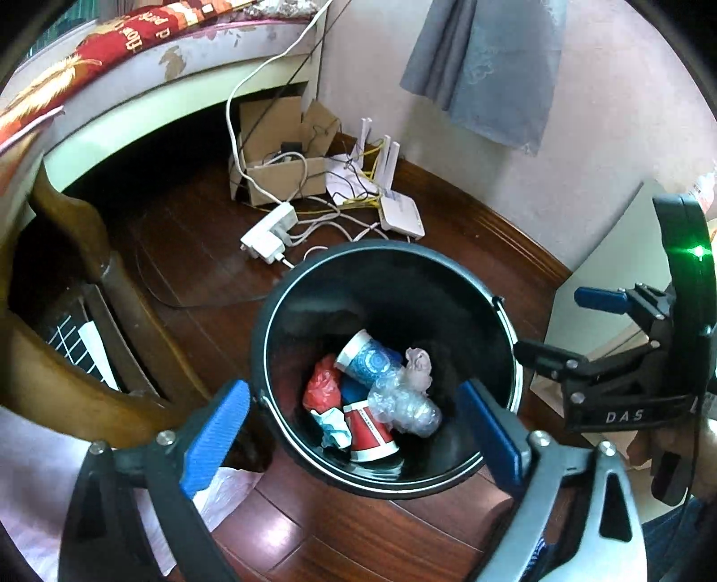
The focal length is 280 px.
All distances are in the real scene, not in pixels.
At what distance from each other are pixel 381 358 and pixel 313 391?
106 mm

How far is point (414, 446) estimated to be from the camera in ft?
1.038

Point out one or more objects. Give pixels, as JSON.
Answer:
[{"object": "pale sheet", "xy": [224, 493]}]

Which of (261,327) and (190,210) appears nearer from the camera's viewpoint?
(261,327)

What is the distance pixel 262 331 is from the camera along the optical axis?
214mm

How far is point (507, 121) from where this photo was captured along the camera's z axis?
33.2 cm

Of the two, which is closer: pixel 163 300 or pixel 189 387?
pixel 189 387

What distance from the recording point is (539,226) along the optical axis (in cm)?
57.5

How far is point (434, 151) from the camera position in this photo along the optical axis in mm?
639

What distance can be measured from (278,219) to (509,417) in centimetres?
54.5

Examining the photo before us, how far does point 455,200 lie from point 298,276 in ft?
2.041

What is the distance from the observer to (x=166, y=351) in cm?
33.5

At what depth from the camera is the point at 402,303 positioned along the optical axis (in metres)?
0.354

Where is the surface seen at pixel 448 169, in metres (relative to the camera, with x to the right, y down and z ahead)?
(0.269, -0.373, 0.651)

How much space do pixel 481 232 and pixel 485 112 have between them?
383mm

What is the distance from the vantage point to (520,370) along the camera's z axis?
8.33 inches

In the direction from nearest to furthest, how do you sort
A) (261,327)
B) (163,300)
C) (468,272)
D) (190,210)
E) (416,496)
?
(416,496) → (261,327) → (468,272) → (163,300) → (190,210)

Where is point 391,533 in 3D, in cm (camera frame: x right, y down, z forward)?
(6.5, 35.7, 31.6)
